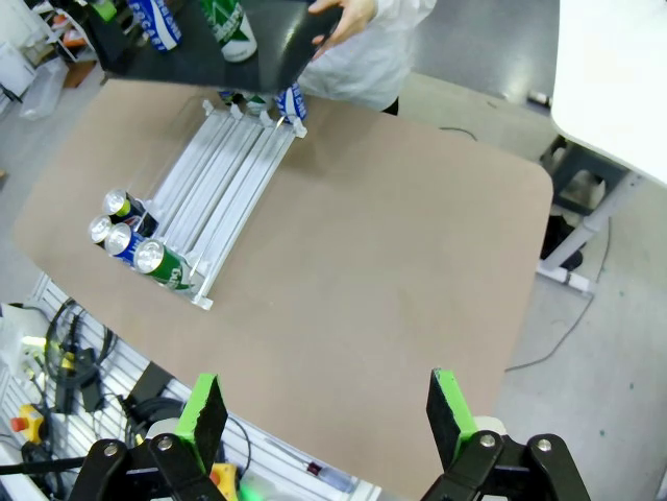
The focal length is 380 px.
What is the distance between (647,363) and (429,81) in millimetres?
1763

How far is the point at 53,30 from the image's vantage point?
212.6cm

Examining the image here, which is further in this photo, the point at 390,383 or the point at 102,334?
the point at 102,334

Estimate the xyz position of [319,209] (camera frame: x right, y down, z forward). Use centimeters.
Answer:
(-2.5, -8.5, 63.8)

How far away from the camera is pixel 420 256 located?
0.58 metres

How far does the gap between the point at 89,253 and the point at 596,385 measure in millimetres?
1764

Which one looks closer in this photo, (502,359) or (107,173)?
(502,359)

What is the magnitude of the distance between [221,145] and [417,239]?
42.6cm

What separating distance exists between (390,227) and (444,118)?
1378 mm

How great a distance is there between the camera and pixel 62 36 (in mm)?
2211

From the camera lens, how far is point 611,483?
1060mm

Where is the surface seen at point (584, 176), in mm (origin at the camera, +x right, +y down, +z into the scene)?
(1199, -396, 1512)

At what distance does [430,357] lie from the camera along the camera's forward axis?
53.0 cm

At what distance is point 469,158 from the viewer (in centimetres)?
63.1

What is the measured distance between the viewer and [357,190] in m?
0.64

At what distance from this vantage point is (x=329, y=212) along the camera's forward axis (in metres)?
0.63

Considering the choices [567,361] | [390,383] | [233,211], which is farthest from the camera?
[567,361]

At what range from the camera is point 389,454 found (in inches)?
19.31

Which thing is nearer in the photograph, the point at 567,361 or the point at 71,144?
the point at 71,144

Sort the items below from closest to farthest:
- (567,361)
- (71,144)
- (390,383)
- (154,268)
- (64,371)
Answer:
(154,268)
(390,383)
(64,371)
(71,144)
(567,361)

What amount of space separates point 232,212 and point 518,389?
4.075 feet

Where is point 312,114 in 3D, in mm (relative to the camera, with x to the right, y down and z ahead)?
(-43, -287, 713)

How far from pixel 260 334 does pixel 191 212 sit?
0.886 ft
